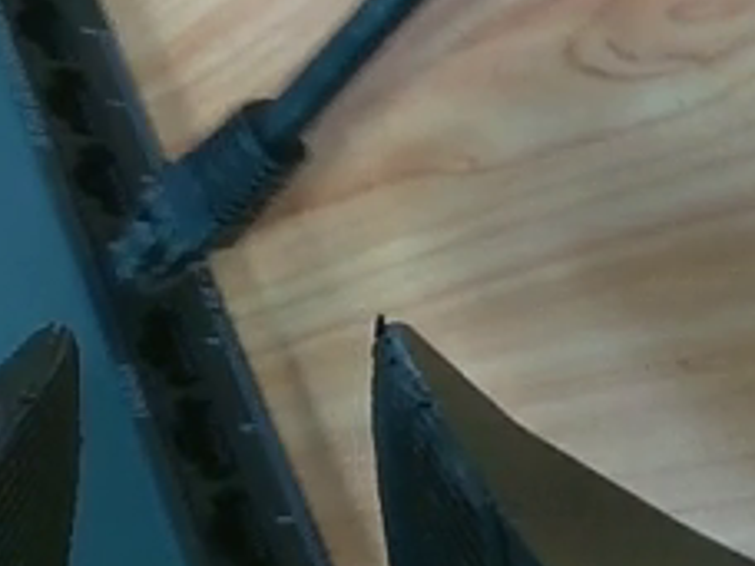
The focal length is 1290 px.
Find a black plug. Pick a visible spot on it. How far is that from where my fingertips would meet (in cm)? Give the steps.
Where the fingertips would meet: pixel (227, 375), depth ≈ 14.9 cm
Black plug: pixel (197, 206), depth ≈ 17.9 cm
Ahead = object depth - fingertip depth = 17.9 - 14.9 = 3.0 cm
Right of the fingertips ≈ -0.4 cm
Down from the fingertips ≈ -1.9 cm
Straight-line distance = sqrt(ahead^2 + right^2 + down^2) = sqrt(3.0^2 + (-0.4)^2 + (-1.9)^2) = 3.6 cm
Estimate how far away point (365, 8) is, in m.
0.15
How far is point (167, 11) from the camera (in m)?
0.21
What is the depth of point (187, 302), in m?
0.19
